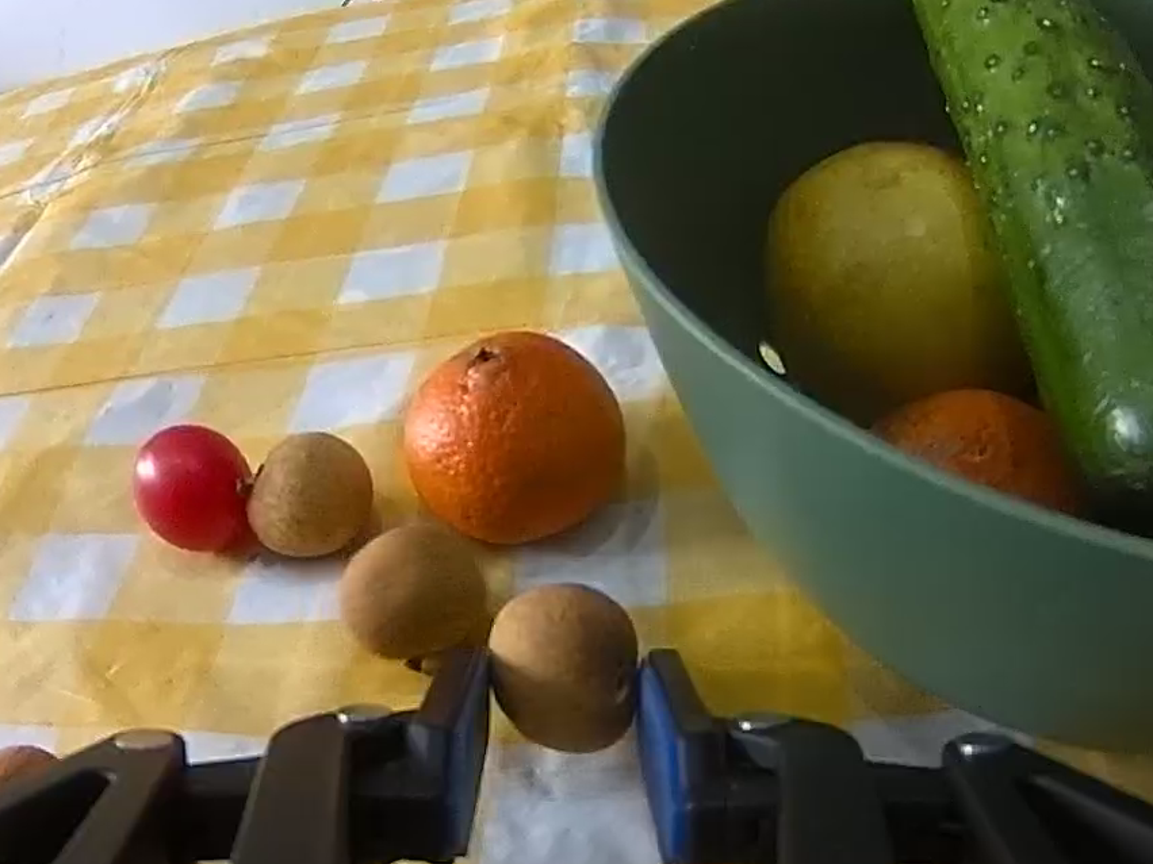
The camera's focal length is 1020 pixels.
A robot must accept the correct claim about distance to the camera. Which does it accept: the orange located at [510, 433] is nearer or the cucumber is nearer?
the cucumber is nearer
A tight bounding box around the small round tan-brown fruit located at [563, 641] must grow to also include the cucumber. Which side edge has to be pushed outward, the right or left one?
right
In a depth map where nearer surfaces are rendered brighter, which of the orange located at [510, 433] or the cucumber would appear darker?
the orange
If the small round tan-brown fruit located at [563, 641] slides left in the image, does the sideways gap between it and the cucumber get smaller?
no
